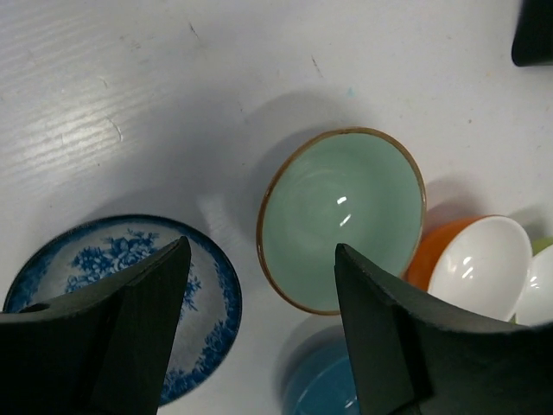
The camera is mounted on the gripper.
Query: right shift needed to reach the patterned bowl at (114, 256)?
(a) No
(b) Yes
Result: (a) No
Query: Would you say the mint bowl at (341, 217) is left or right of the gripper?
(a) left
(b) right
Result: (b) right
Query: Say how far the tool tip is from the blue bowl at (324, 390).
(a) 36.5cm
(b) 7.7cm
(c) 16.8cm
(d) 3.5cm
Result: (c) 16.8cm
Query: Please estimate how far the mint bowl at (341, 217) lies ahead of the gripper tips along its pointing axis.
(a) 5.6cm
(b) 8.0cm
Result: (b) 8.0cm
